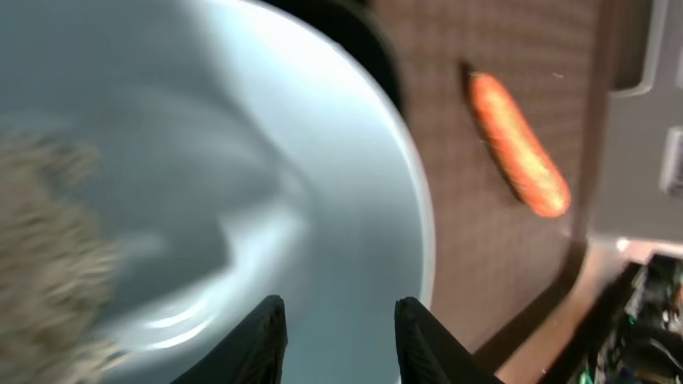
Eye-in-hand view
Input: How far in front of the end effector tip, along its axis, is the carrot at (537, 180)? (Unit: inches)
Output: 4.9
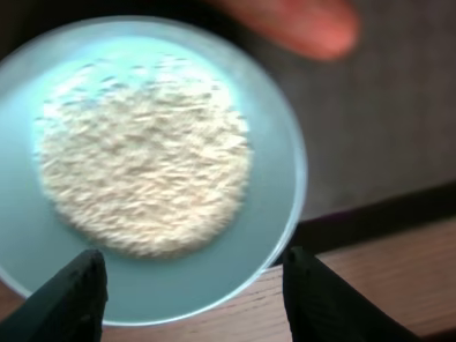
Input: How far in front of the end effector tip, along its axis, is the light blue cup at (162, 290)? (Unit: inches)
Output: 1.6
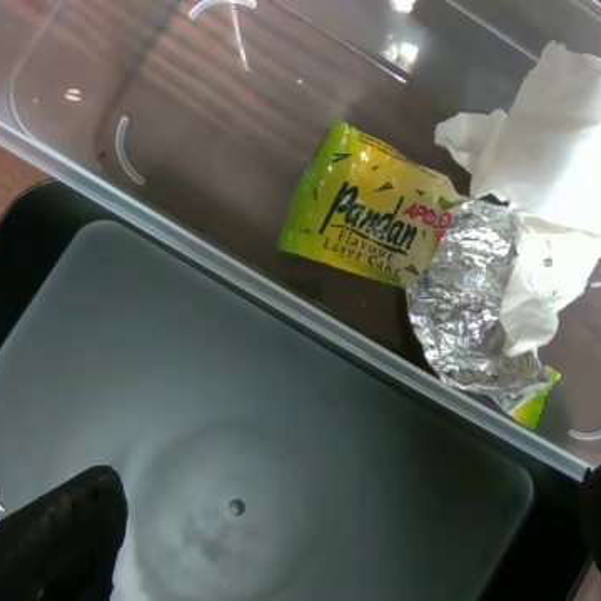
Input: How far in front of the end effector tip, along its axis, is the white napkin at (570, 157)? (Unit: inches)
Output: 5.2
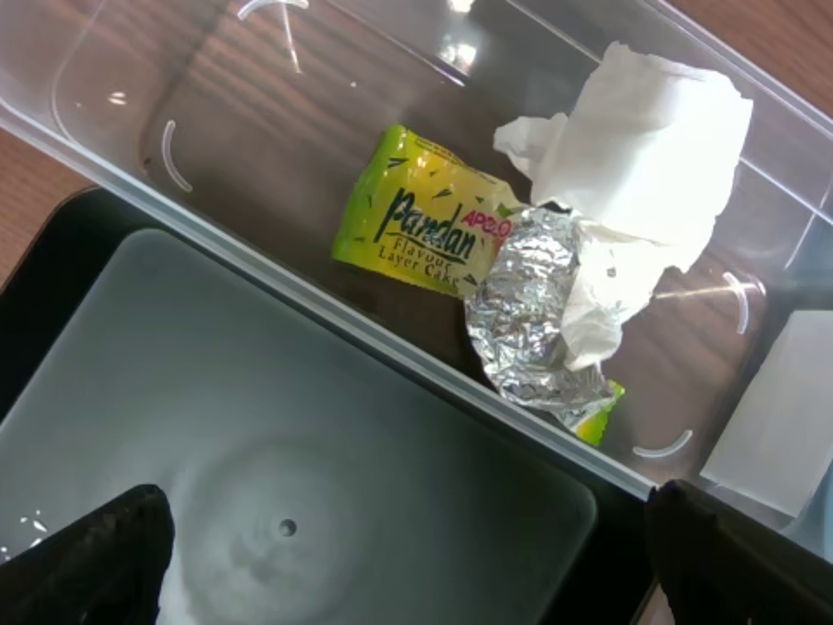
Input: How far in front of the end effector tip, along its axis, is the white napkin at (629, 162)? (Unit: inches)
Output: 5.2
